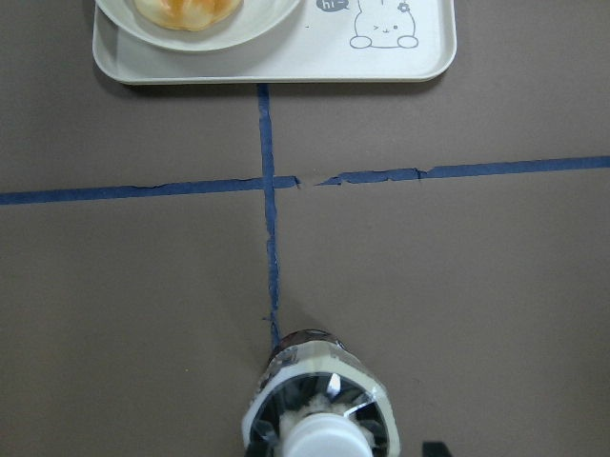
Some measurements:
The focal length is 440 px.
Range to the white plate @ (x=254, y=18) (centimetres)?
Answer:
Approximately 38.3 centimetres
